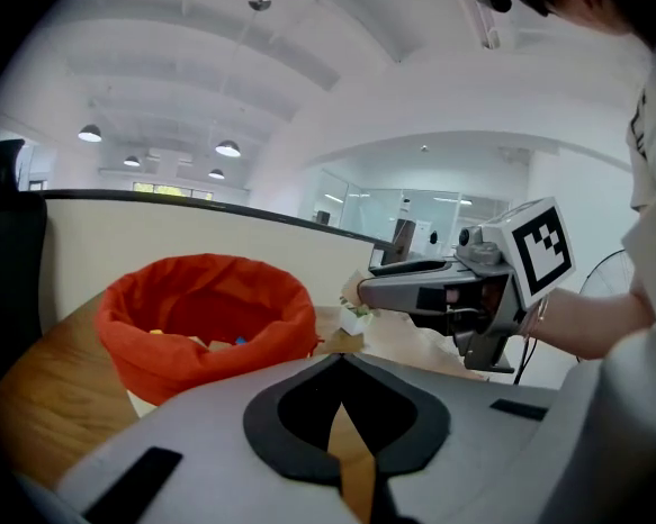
point 427,367 z distance from camera (centimetres)	33
nearest to cam (point 430,147|point 332,197)	point 430,147
more distant of point 400,246 / point 278,171	point 278,171
deeper object, point 384,228 vs point 394,303	point 384,228
